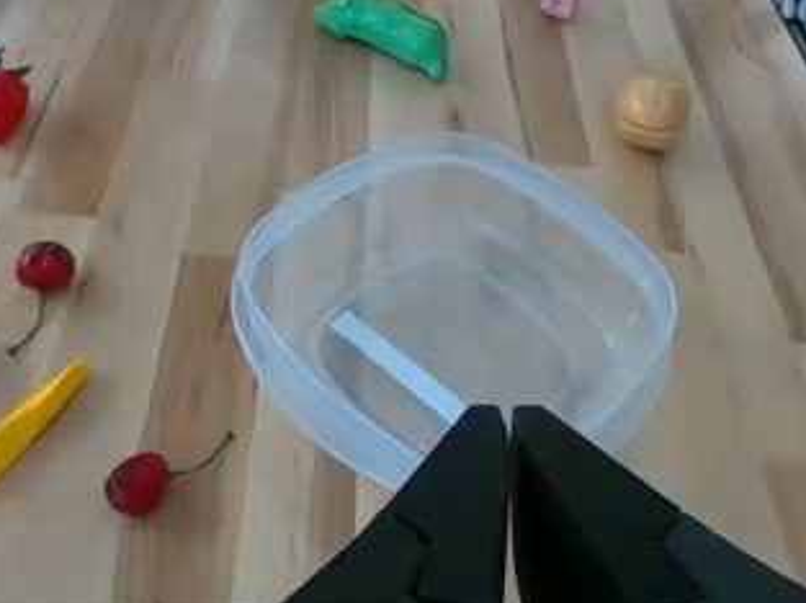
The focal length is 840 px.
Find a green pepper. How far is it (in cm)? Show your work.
Location: (366, 16)
Edges: (325, 1), (445, 53)
Apparent span = √((445 - 325)² + (53 - 1)²) = 131 px
Physical span ≈ 8.5 cm
Depth = focal length × physical span / apparent span = 840 × 8.5 / 131 = 54.5 cm
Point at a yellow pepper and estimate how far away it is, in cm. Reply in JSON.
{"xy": [1, 449], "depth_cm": 32.1}
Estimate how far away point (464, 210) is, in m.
0.454
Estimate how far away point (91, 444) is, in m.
0.337
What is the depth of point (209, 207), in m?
0.428
